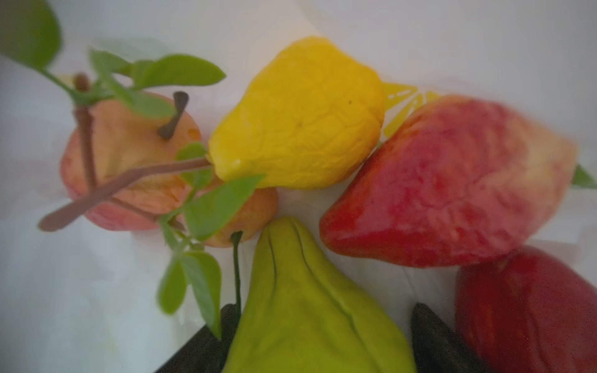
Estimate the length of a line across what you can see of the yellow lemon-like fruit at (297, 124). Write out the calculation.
True size ≈ 4.3 cm
Opposite edges: (248, 88), (356, 168)
Size in pixels = √((356 - 248)² + (168 - 88)²) = 134 px
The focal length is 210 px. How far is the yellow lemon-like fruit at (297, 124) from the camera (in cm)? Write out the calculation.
Depth = focal length × true size / size in pixels = 210 × 4.3 / 134 = 6.7 cm
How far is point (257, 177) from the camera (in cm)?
6.9
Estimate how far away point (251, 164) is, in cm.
6.8
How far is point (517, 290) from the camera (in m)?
0.07
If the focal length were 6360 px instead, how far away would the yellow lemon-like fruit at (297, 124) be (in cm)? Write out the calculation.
Depth = focal length × true size / size in pixels = 6360 × 4.3 / 134 = 204.1 cm
